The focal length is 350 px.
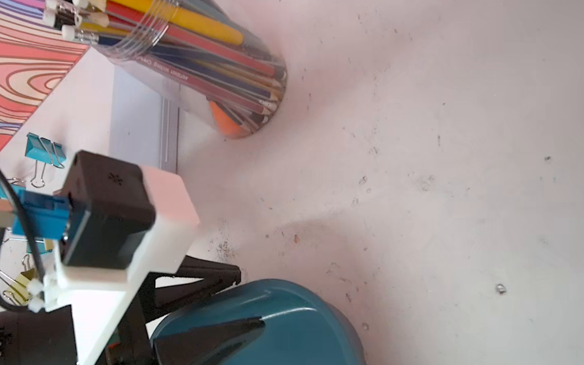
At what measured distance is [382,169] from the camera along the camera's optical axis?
0.910 ft

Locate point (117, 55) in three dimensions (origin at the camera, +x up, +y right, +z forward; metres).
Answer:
(0.076, -0.111, 0.210)

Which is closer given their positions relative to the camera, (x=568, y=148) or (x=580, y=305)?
(x=580, y=305)

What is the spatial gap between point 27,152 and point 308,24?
0.403 meters

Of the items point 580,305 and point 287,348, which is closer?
point 580,305

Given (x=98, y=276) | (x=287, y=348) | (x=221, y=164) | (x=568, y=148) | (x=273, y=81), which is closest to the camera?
(x=98, y=276)

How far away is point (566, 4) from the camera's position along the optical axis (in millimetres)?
261

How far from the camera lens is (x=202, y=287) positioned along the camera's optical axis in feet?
0.782

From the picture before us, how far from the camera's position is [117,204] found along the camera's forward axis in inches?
4.68

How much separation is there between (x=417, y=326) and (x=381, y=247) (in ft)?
0.174

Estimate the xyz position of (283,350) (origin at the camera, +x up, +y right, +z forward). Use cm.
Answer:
(-12.3, -0.8, 26.3)

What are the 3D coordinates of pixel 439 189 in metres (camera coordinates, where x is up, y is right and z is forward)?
(-0.007, 0.092, 0.259)

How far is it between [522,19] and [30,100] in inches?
26.93

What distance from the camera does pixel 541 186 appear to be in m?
0.239

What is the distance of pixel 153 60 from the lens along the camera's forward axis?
0.227 m

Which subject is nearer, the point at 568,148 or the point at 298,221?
the point at 568,148

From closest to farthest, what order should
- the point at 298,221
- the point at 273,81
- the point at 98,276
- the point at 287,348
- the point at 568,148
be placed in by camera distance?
the point at 98,276
the point at 568,148
the point at 287,348
the point at 298,221
the point at 273,81

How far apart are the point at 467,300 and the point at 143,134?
314 millimetres

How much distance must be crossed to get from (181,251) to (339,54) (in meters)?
0.229

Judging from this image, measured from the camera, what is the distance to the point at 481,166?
9.97 inches

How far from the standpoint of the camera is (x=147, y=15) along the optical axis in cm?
20.0

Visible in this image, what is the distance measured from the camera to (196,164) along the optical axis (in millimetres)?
354

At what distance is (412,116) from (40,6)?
51.8 cm
